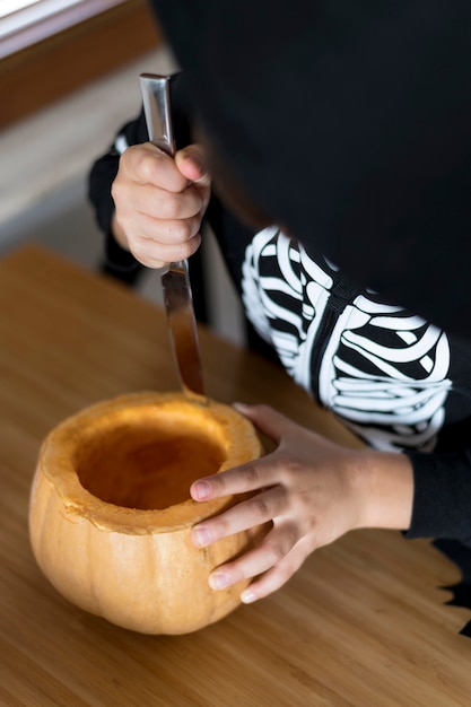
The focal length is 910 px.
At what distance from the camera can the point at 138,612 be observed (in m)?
0.60

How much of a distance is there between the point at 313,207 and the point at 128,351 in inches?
21.3

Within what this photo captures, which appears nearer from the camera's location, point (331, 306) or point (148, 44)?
point (331, 306)

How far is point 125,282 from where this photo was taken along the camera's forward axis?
1.15 meters

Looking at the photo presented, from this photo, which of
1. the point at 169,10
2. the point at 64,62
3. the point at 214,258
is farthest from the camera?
the point at 214,258

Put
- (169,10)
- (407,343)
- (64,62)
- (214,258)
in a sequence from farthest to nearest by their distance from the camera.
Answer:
(214,258), (64,62), (407,343), (169,10)

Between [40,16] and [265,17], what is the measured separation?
559mm

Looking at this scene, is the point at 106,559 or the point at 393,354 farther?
the point at 393,354

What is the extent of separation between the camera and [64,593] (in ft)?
2.08

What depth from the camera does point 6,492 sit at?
75cm

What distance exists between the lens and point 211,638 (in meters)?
0.64

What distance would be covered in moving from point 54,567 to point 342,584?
0.22 m

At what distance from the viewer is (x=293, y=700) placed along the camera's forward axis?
597 mm

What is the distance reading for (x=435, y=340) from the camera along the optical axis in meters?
0.69

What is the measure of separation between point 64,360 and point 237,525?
361 mm

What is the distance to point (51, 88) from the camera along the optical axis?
124 centimetres

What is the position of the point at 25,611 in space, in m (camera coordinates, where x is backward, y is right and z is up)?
(-0.65, -0.15, -0.18)

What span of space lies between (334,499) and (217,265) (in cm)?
105

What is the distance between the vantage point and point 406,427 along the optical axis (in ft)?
2.59

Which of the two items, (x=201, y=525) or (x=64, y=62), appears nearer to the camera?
(x=201, y=525)

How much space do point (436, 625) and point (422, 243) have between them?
1.19ft

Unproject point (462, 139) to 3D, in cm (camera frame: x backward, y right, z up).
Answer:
(-40, 10, 9)

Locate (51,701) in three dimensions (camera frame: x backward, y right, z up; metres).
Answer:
(-0.59, -0.12, -0.22)
